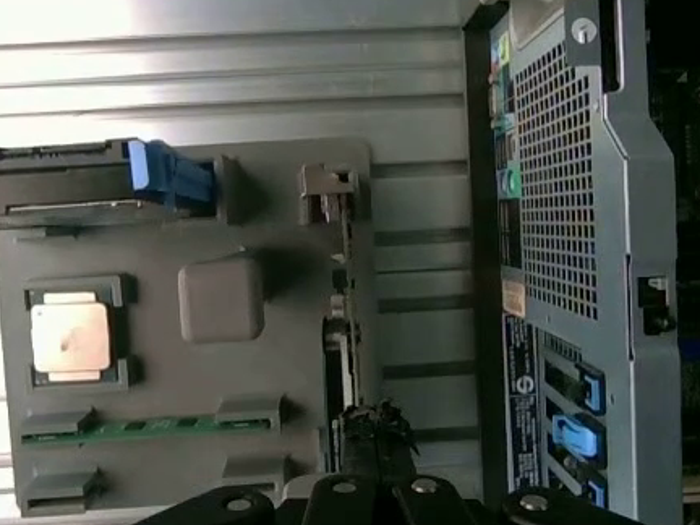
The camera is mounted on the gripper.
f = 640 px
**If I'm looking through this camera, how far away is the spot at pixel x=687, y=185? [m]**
0.362 metres.

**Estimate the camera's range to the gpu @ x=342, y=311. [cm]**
30.3 centimetres.

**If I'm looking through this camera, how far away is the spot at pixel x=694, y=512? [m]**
0.373 metres.

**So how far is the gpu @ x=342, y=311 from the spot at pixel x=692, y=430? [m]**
0.226 metres.

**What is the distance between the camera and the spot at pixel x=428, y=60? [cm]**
37.2 centimetres.

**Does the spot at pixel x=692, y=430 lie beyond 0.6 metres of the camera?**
No.

